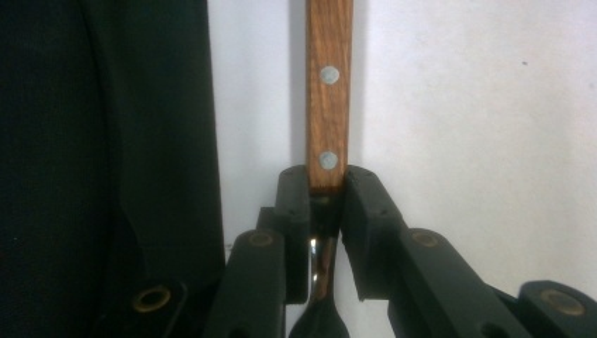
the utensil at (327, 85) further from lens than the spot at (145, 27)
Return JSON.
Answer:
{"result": false}
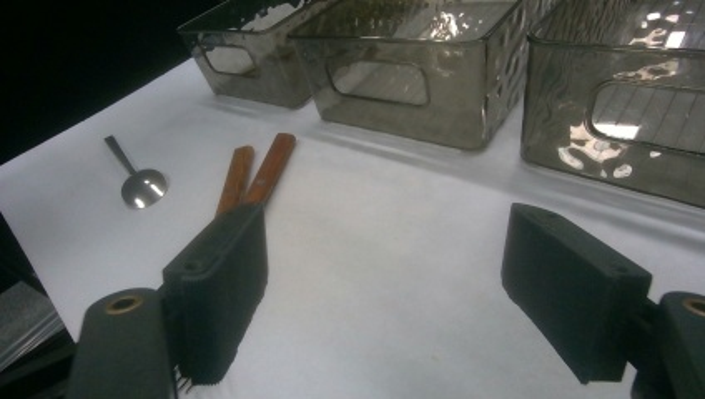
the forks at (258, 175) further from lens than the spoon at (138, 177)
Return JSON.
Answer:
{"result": false}
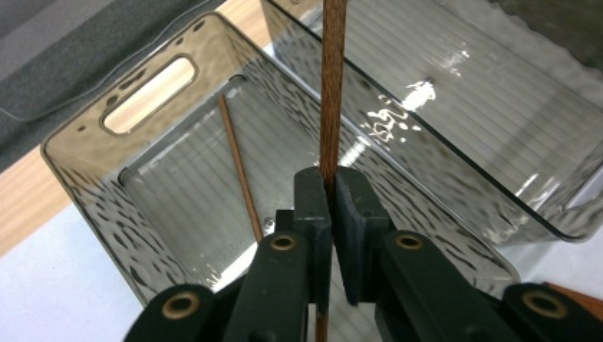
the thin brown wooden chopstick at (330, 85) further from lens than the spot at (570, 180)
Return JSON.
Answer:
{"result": false}
